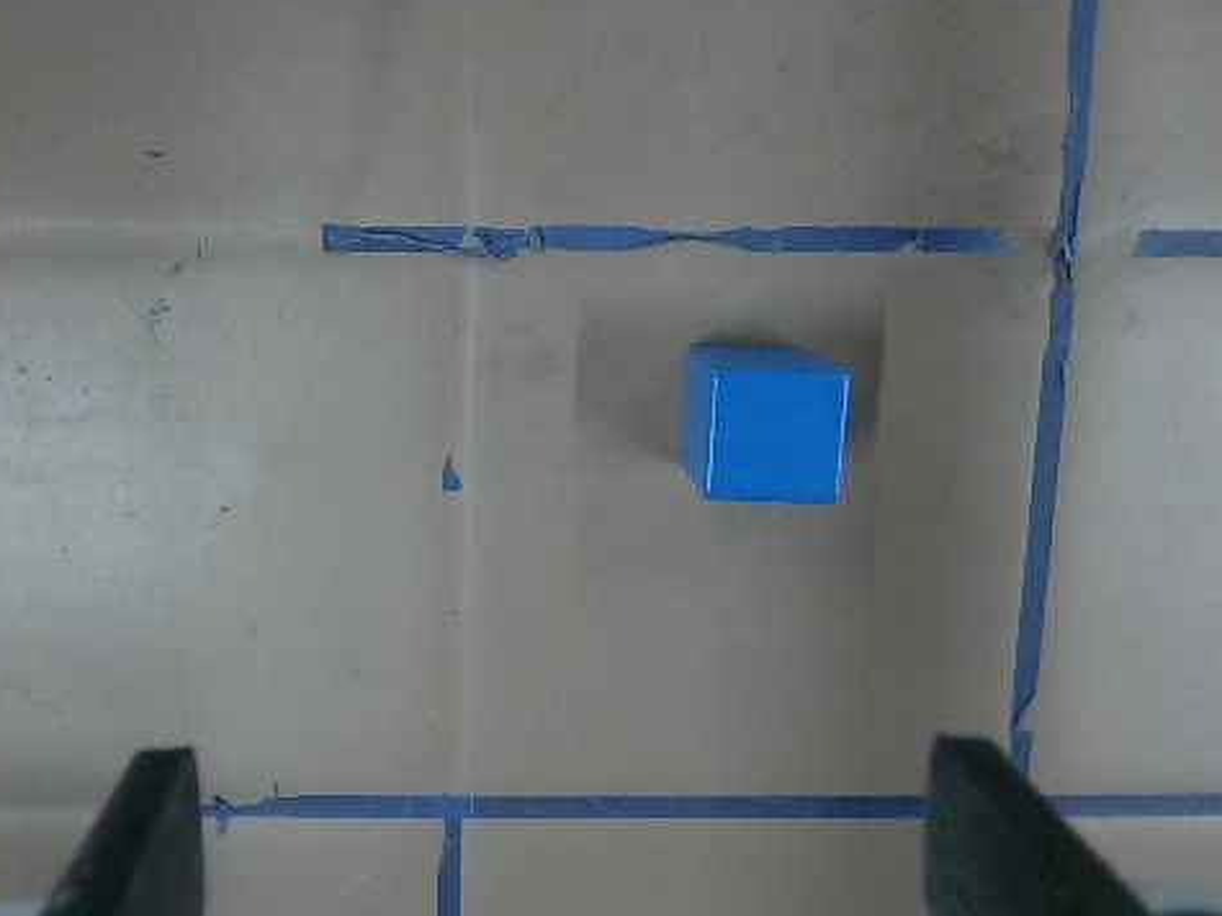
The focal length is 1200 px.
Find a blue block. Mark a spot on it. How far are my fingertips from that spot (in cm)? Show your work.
Where the fingertips would meet: at (556, 770), depth ≈ 16.0 cm
Blue block: at (762, 441), depth ≈ 42.3 cm
Ahead = object depth − fingertip depth = 42.3 − 16.0 = 26.3 cm
Right of the fingertips ≈ 9.2 cm
Down from the fingertips ≈ -2.2 cm
Straight-line distance = √(ahead² + right² + down²) = √(26.3² + 9.2² + (-2.2)²) = 27.9 cm
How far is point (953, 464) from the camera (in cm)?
47.9
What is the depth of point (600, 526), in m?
0.483
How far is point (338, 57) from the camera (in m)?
0.452
